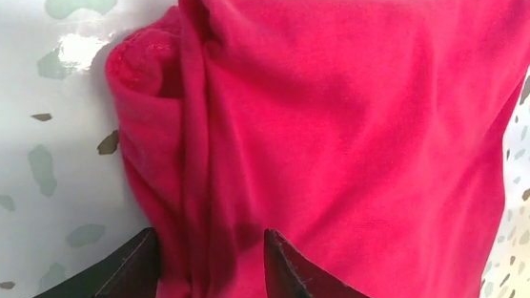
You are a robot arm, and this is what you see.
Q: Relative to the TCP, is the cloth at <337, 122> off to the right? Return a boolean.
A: True
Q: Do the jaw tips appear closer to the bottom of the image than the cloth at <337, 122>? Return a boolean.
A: True.
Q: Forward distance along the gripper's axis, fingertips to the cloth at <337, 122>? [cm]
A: Still 3.1 centimetres.
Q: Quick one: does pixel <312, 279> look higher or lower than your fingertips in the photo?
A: Pixel <312, 279> is lower in the photo.
